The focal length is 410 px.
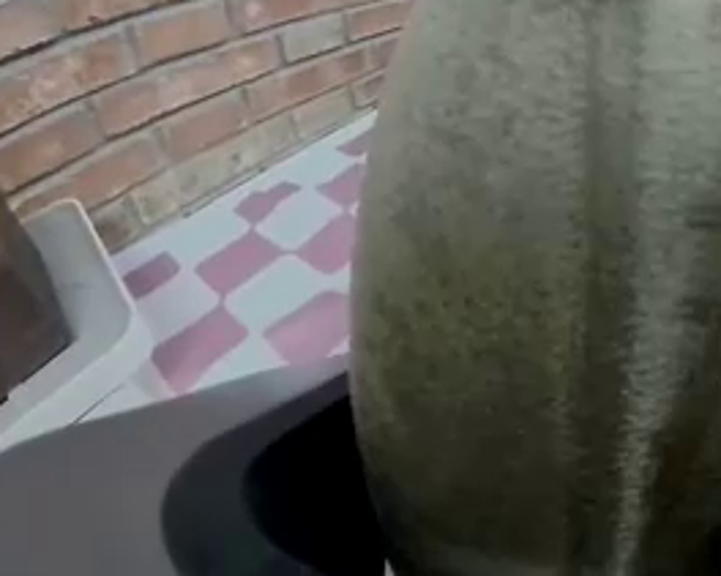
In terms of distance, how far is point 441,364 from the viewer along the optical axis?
0.069m

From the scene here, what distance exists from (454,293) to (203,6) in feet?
1.678

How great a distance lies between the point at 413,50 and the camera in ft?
0.189

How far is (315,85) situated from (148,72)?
0.246 metres

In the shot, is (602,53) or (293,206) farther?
(293,206)

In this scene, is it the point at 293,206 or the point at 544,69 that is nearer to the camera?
the point at 544,69

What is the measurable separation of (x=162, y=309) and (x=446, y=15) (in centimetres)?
47.0

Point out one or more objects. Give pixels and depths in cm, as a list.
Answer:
- case [585, 257]: 5.2 cm

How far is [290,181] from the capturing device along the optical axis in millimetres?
583

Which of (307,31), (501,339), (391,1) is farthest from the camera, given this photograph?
(391,1)

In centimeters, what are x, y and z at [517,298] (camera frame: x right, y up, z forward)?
(2.2, -0.2, 5.9)

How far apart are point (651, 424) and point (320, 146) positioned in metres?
0.634

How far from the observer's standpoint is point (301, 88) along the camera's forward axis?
0.577m

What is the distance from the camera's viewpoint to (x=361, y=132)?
25.47 inches

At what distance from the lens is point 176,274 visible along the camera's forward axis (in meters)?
0.494

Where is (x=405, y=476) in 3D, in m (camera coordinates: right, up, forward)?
(0.007, -0.036, 0.082)

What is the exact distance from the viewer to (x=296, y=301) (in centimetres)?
44.9

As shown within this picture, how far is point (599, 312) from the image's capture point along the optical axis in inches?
2.11
